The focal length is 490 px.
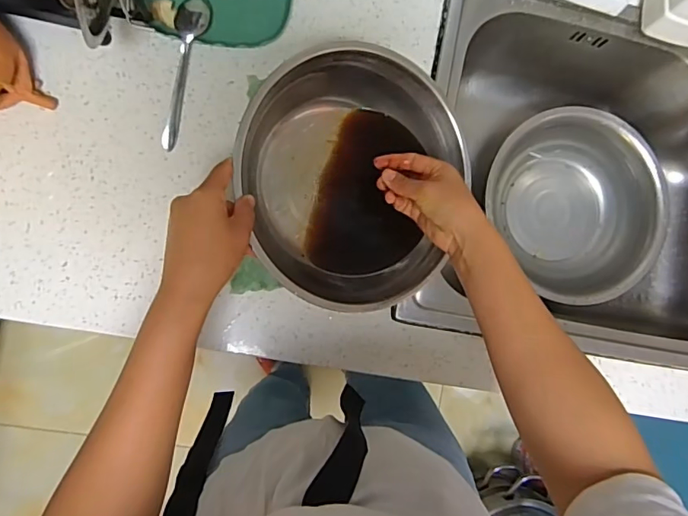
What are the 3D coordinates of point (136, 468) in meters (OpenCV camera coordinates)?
(-0.140, 0.142, 0.332)

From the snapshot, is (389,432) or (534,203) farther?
(534,203)

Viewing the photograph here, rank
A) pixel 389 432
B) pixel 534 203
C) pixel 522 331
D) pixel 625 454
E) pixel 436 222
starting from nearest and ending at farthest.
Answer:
pixel 625 454 → pixel 522 331 → pixel 436 222 → pixel 389 432 → pixel 534 203

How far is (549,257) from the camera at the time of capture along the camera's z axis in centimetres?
76.2

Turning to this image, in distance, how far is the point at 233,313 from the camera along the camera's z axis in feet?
1.799

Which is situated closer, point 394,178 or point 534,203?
point 394,178

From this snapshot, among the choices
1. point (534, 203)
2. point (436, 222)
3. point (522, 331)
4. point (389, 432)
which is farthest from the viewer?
point (534, 203)

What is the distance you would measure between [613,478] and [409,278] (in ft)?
0.834

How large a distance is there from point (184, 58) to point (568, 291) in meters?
0.627

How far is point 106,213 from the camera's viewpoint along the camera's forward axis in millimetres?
528

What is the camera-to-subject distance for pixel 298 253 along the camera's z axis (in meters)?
0.529

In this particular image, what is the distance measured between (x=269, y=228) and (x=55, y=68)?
0.285 m

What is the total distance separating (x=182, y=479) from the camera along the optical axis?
497mm

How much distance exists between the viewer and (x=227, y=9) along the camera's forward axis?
1.764ft

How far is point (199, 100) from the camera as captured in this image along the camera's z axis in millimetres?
542

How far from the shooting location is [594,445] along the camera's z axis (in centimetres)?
33.0

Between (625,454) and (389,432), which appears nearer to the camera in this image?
(625,454)

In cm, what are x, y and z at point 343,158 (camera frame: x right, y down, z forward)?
(0.0, -11.0, 54.6)

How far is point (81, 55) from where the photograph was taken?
1.708 ft

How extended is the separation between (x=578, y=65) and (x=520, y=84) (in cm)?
9.0

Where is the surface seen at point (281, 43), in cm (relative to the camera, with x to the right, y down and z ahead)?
(-7.1, -24.2, 55.4)

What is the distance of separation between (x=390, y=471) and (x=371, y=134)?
34.7 cm

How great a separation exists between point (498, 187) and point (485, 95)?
148 mm
